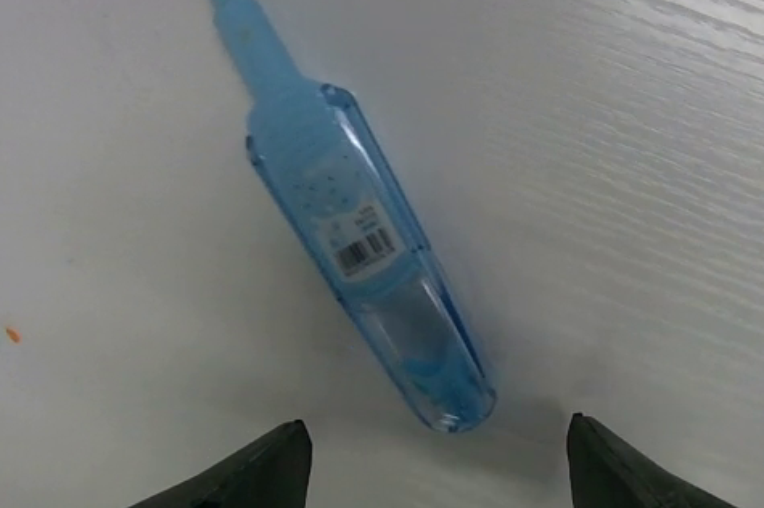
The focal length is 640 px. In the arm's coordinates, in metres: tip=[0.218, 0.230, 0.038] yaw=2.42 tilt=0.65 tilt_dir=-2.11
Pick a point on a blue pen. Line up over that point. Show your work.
Blue pen: at (312, 145)
Where the gripper would land: (443, 419)
Error right in the image ≈ -0.026 m
Error up in the image ≈ 0.065 m
Image right, in the arm's axes = (cos(yaw), sin(yaw)) = (cos(2.42), sin(2.42)) = (-0.751, 0.661)
Image up, in the arm's axes = (-sin(yaw), cos(yaw)) = (-0.661, -0.751)
Move = error right * image right + error up * image up = -0.026 * (-0.751, 0.661) + 0.065 * (-0.661, -0.751) = (-0.023, -0.066) m
Target = tip + move = (0.218, 0.230) + (-0.023, -0.066) = (0.195, 0.164) m
Length of the move = sqrt((-0.023)^2 + (-0.066)^2) = 0.070 m
Already lined up (within 0.02 m)? 0.070 >= 0.02, so no
